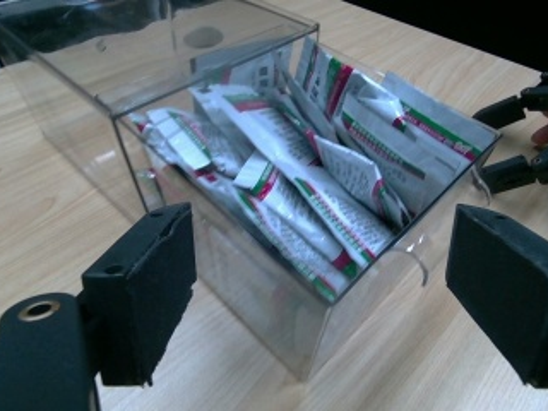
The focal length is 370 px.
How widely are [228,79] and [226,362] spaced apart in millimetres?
168

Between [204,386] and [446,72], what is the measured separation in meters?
0.423

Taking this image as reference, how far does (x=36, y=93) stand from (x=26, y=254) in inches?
4.42

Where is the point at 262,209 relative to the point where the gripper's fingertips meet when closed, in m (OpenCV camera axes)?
(-0.018, -0.006, 0.049)

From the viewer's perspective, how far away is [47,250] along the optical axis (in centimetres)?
25.8

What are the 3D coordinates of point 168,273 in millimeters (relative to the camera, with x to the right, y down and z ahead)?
(-23, 15, 84)

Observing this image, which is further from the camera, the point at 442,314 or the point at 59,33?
the point at 59,33

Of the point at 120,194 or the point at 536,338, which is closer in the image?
the point at 536,338

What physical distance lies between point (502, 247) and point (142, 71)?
1.257 ft

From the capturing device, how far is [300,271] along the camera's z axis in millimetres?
137

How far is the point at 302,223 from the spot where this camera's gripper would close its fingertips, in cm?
5.5

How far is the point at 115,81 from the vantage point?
0.369 m

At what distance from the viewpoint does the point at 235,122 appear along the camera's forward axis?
0.616ft

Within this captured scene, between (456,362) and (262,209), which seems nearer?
(262,209)

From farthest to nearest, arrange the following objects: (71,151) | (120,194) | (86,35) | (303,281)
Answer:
(86,35)
(71,151)
(120,194)
(303,281)

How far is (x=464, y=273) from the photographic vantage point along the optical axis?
0.091 m

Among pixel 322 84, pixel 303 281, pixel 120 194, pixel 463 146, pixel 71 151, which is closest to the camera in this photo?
pixel 303 281

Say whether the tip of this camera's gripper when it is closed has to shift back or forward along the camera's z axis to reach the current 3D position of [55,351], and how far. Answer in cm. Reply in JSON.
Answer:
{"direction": "back", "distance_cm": 5.9}

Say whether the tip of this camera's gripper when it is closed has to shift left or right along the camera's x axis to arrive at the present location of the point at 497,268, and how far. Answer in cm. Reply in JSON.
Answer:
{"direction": "right", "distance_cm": 3.5}

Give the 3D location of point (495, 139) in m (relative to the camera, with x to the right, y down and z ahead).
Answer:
(0.113, -0.034, 0.185)

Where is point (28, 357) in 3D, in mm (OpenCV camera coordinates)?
(-35, 21, 53)

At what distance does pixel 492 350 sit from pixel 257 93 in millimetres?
211

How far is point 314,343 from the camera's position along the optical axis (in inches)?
6.14

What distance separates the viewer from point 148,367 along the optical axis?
74 mm

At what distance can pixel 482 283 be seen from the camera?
0.275 feet

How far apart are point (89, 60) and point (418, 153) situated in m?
0.301

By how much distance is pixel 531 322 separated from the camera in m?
0.069
